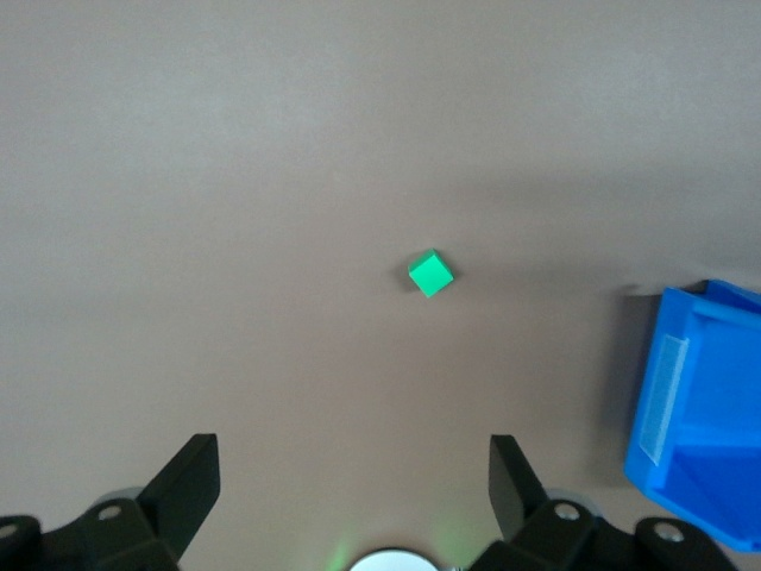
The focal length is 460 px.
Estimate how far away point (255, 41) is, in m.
0.464
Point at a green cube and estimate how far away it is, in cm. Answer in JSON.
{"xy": [429, 273], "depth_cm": 49.3}
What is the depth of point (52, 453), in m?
0.616
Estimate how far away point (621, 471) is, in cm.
59.9
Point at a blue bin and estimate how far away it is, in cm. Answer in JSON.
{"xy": [693, 458], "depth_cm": 56.8}
